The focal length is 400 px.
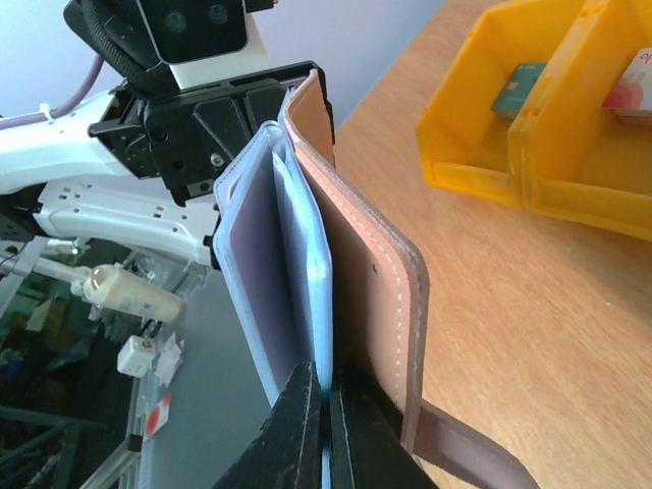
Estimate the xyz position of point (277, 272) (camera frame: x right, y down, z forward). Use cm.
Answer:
(-1.2, 0.8, 10.2)

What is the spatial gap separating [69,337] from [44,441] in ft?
5.825

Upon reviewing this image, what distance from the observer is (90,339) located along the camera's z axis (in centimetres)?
458.8

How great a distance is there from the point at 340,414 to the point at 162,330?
898 millimetres

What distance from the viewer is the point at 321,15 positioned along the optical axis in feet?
2.145

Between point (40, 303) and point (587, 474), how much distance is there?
18.995ft

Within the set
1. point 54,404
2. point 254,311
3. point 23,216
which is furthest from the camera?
point 54,404

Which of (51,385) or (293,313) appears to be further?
(51,385)

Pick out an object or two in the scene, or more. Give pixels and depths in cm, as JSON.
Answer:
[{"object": "teal card", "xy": [519, 89], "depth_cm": 39.4}]

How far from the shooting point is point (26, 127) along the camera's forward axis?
352mm

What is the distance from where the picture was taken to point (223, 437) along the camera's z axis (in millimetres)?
544

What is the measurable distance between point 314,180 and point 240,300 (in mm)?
31

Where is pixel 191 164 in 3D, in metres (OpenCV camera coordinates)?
(-0.072, -0.042, 0.219)

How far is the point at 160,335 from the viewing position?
87.4 centimetres

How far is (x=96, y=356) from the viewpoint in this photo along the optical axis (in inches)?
165.99

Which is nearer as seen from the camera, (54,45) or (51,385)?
(54,45)

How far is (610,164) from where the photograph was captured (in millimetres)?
312

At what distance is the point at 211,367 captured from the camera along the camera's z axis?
0.655 m
